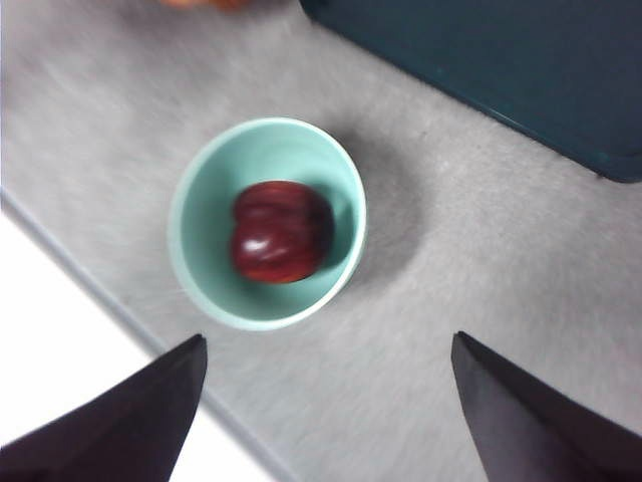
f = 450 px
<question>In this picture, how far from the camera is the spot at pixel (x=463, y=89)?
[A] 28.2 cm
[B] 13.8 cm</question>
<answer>A</answer>
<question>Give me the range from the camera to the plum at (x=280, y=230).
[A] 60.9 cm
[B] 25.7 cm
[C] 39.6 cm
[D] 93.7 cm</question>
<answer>B</answer>
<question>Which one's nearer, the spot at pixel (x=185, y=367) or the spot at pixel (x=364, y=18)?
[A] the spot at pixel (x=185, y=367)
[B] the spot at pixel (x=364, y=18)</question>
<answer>A</answer>
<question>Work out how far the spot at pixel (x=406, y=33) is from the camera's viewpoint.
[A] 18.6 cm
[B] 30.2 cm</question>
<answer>B</answer>
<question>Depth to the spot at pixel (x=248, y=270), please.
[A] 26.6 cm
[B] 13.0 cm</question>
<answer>A</answer>
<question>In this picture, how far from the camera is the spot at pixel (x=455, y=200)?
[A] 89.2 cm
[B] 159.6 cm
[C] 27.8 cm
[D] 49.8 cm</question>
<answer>C</answer>
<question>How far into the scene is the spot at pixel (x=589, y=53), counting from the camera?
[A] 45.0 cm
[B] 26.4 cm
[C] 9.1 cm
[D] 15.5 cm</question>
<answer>B</answer>
